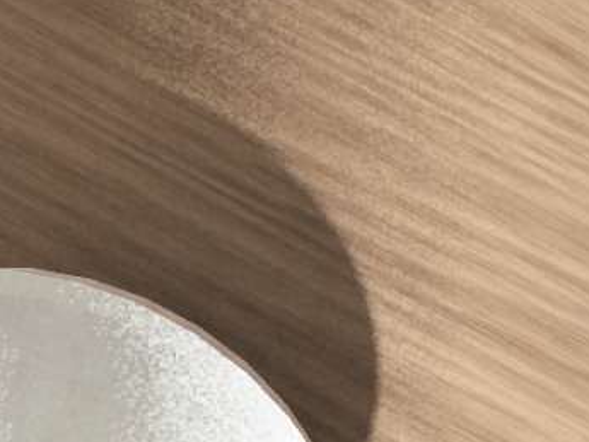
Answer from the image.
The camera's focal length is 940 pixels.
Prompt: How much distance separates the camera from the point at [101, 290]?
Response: 10.7 centimetres

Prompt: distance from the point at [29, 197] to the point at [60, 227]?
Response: 0.6 centimetres

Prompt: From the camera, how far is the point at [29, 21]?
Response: 12.4 centimetres

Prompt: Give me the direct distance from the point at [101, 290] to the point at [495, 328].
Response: 5.3 centimetres

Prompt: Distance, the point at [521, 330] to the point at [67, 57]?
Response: 7.0 centimetres

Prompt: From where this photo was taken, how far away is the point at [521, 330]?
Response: 12.5 centimetres

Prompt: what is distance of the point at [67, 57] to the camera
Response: 12.5 centimetres

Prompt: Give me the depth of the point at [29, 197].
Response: 13.1 centimetres

